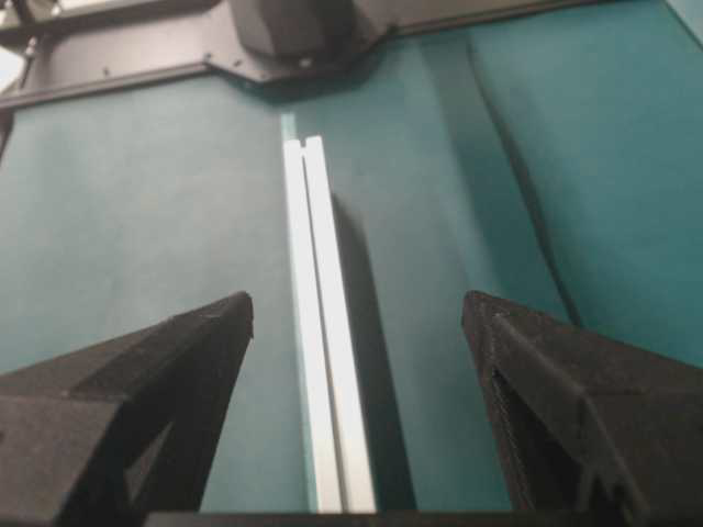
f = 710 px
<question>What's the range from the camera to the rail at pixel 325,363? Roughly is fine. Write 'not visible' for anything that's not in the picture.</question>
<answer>444 mm</answer>
